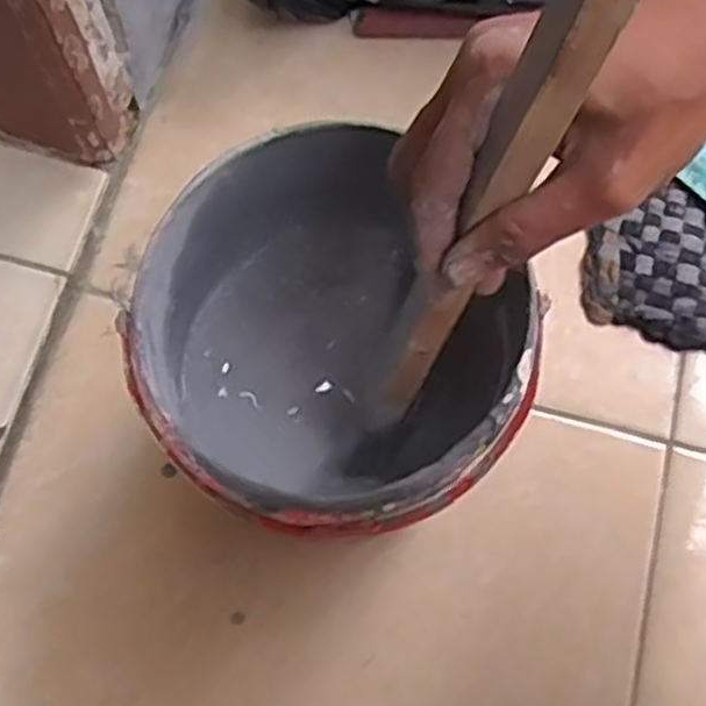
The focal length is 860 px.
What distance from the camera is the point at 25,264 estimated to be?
563mm

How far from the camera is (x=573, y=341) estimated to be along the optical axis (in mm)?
576

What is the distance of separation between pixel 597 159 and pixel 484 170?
3.5cm

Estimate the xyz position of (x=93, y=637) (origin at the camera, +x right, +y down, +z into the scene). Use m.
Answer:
(-0.154, 0.169, 0.515)

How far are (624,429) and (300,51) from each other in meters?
0.357

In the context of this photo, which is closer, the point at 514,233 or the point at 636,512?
the point at 514,233

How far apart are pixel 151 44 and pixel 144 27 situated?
19mm

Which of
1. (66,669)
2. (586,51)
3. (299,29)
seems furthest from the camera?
(299,29)

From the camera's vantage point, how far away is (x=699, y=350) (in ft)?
1.876

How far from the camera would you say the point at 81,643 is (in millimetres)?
513

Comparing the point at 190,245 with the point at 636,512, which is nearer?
the point at 190,245

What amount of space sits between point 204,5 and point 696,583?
1.742ft

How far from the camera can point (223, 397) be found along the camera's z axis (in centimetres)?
45.6

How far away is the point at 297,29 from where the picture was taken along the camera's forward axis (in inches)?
25.31

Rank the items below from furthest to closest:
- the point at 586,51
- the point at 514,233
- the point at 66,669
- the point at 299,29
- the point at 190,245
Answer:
1. the point at 299,29
2. the point at 66,669
3. the point at 190,245
4. the point at 514,233
5. the point at 586,51

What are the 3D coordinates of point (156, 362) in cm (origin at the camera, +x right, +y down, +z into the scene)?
(-9.3, 0.4, 41.0)

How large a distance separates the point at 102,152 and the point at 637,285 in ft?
1.216

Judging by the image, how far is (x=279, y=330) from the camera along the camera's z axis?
0.478m

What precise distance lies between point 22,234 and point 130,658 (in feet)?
0.919

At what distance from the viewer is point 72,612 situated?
518mm

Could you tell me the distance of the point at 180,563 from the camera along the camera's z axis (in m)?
0.525

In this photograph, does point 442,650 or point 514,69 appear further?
point 442,650

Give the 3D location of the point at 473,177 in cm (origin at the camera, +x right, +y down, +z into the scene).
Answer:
(3.9, -5.7, 27.7)
